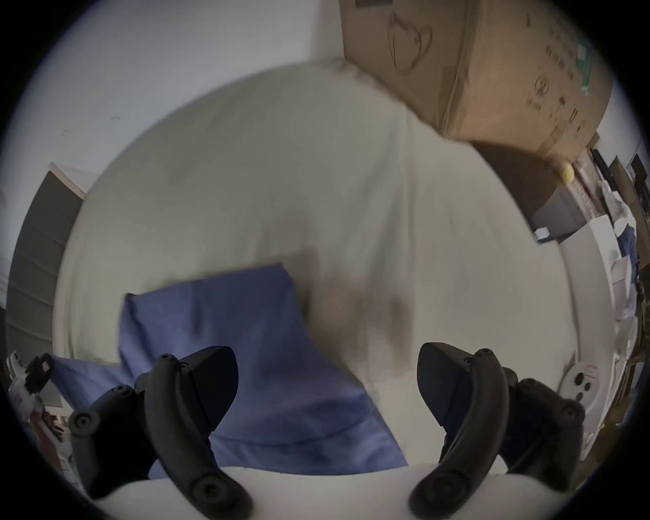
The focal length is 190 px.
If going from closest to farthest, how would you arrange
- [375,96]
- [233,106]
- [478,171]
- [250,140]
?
[478,171], [250,140], [375,96], [233,106]

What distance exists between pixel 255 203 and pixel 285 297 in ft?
0.26

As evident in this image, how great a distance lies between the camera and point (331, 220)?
128mm

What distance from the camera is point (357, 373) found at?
0.09m

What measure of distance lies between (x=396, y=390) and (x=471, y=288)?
7.9cm

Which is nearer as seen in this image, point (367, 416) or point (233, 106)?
point (367, 416)

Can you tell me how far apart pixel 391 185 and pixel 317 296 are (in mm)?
100

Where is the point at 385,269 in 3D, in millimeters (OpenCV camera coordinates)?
(36, 6, 112)

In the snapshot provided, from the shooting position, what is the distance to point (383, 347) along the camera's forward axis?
0.314ft

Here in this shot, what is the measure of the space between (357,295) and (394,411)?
7.3 centimetres

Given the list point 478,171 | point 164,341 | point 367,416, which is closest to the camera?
point 367,416

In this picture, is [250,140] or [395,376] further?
[250,140]

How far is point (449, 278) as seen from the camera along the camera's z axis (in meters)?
0.11

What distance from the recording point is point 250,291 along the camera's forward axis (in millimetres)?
113

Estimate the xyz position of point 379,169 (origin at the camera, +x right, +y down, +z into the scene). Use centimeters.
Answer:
(4.5, -7.4, 14.3)

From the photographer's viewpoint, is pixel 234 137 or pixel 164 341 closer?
pixel 164 341

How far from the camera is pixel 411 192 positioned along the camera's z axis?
0.431 ft

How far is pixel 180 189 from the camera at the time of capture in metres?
0.16

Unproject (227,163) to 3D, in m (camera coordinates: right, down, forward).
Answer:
(-0.100, -0.100, 0.167)

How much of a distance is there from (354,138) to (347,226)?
0.10 meters

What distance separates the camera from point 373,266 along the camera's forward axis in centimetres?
11.3

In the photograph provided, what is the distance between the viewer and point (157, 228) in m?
0.15

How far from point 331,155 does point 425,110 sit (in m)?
0.17
